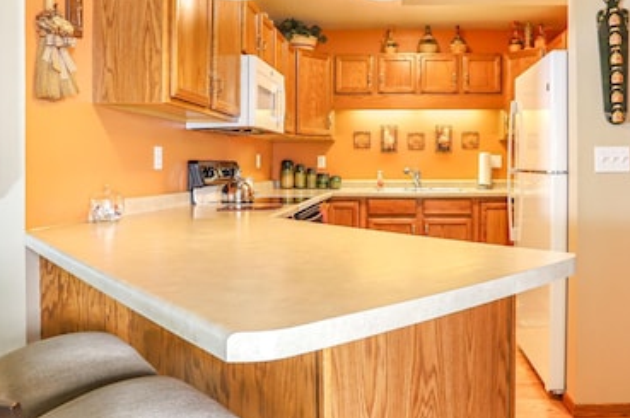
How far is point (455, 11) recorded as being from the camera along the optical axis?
4398mm

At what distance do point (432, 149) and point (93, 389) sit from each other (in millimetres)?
4240

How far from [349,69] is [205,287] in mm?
4143

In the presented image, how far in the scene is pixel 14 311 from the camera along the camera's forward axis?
1.92 m

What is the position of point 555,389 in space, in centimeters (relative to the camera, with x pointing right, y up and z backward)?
(118, -88, -273)

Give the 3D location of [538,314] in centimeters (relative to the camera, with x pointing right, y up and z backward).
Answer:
(116, -55, -288)

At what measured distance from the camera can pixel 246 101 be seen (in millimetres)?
3164

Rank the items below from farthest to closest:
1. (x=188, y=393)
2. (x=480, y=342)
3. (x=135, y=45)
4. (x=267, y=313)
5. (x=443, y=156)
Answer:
(x=443, y=156) → (x=135, y=45) → (x=480, y=342) → (x=188, y=393) → (x=267, y=313)

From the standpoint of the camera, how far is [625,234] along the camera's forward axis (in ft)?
8.31

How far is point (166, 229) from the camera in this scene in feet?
6.73

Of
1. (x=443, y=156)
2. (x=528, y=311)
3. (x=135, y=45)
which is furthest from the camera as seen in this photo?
(x=443, y=156)

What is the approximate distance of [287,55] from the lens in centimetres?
443

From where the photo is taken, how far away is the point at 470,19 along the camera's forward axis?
4.64 m

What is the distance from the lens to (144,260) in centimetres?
138

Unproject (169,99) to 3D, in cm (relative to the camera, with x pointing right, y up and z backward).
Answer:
(-56, 43, -224)

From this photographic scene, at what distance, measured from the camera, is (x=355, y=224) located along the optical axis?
4525 mm

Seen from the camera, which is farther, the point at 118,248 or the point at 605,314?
the point at 605,314

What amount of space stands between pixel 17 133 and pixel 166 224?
596 mm

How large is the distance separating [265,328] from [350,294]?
225 millimetres

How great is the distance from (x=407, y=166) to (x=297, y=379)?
13.8 feet

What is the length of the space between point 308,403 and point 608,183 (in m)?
2.03

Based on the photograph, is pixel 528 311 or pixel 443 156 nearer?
pixel 528 311
